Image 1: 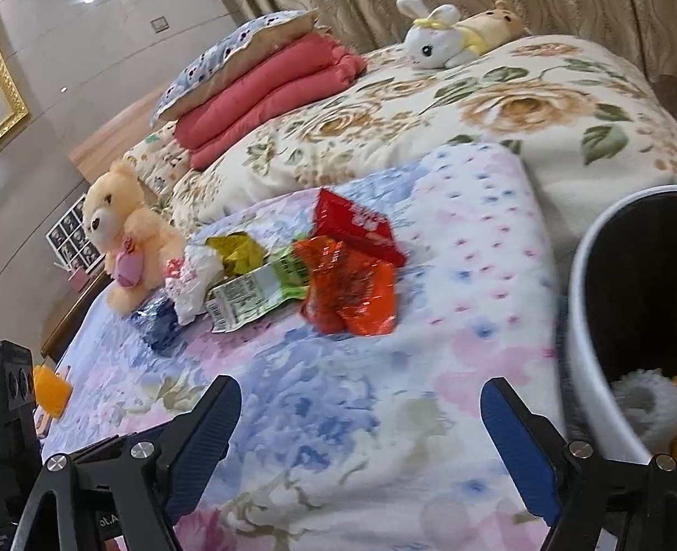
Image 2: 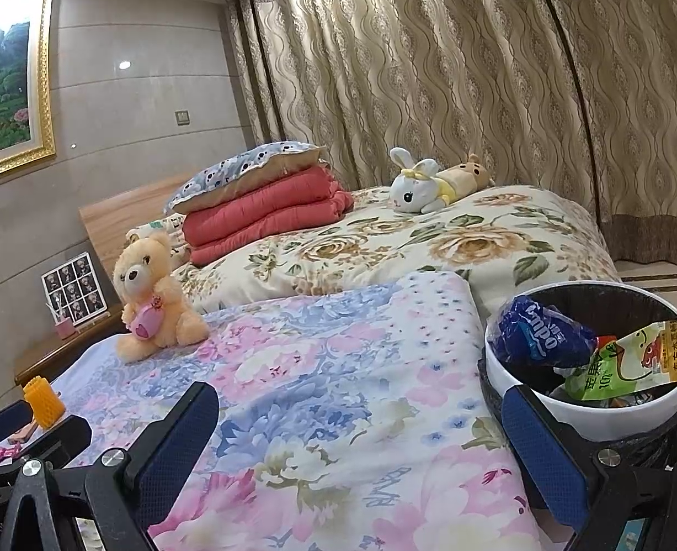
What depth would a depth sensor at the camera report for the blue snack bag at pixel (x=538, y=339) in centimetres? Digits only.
22.1
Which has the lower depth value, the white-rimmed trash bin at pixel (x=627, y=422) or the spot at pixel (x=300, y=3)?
white-rimmed trash bin at pixel (x=627, y=422)
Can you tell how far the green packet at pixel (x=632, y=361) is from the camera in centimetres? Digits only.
18.5
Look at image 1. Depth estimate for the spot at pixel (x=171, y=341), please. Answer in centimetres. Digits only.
34.9
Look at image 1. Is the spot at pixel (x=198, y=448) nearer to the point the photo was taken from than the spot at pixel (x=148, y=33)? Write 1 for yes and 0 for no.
1
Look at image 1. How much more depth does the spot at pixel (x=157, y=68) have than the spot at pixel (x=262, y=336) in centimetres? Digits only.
97.6
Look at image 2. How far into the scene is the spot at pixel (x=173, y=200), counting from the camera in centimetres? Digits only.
108.0
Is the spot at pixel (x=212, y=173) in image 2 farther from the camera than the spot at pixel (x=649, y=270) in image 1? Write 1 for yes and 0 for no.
1
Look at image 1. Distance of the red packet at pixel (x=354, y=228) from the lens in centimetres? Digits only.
24.7
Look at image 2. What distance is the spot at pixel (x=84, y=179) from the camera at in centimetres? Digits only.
117.8
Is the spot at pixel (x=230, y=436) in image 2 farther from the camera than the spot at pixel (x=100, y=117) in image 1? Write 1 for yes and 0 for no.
0
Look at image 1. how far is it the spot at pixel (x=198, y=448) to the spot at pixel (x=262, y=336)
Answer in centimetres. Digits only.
20.4
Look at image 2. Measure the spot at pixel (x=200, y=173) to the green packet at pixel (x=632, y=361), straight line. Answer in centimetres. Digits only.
124.0
